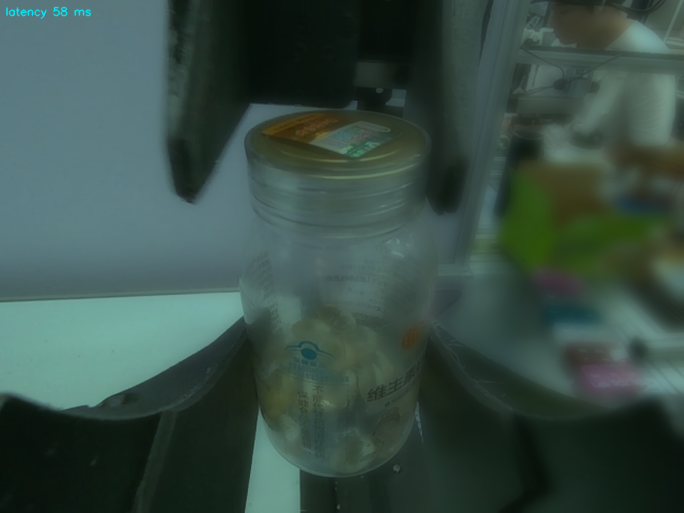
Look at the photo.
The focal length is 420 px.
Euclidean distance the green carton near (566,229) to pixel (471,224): 170 millimeters
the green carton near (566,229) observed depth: 742 millimeters
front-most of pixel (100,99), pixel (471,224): pixel (100,99)
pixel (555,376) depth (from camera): 631 millimeters
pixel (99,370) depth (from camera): 622 millimeters
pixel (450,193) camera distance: 106 millimeters
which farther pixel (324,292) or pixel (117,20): pixel (117,20)
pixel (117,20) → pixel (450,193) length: 678 millimeters
